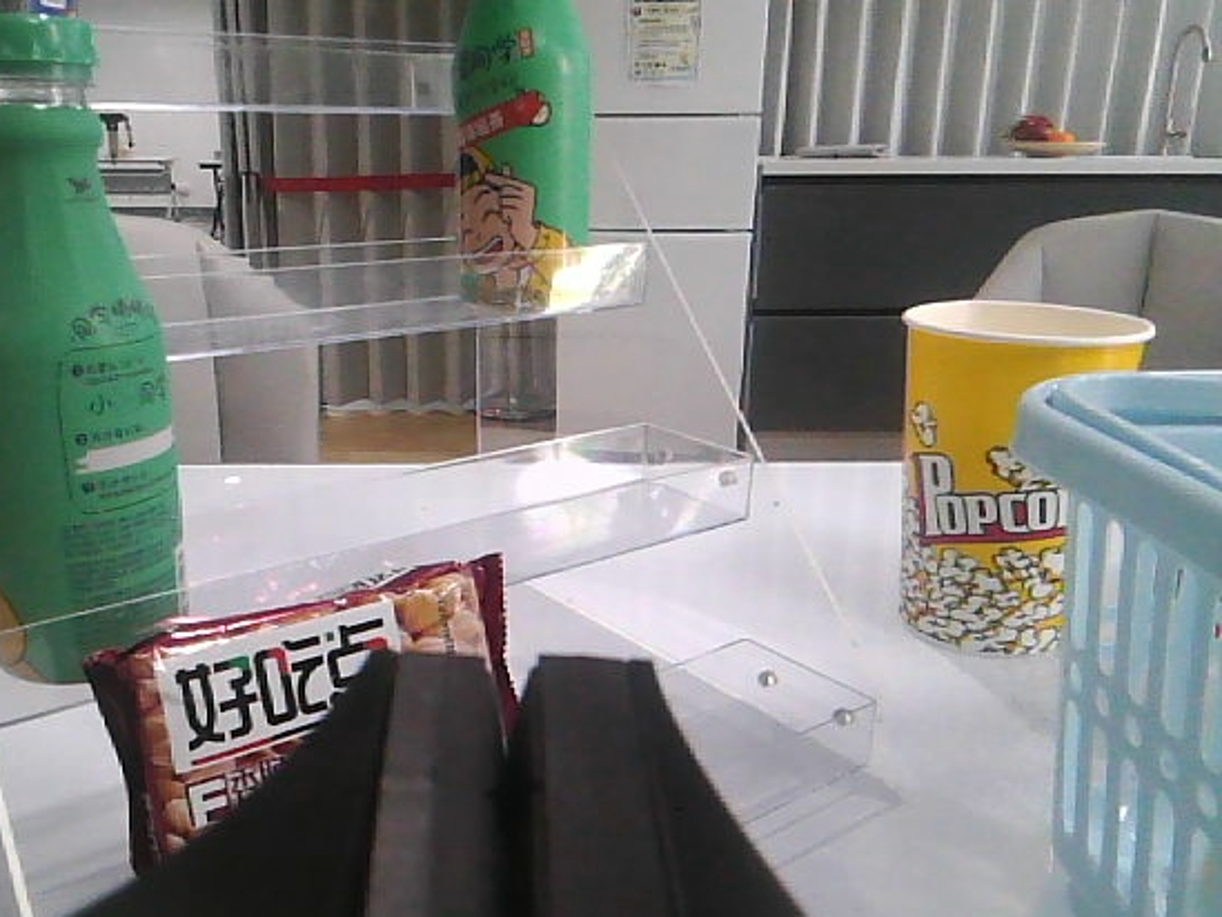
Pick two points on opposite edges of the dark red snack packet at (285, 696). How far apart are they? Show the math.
True span ≈ 13.7 cm
Edge pixels: (119, 760), (503, 613)
Apparent span = sqrt((503 - 119)^2 + (760 - 613)^2) = 411 px
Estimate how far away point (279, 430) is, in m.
1.67
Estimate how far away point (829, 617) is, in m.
0.65
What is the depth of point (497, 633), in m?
0.39
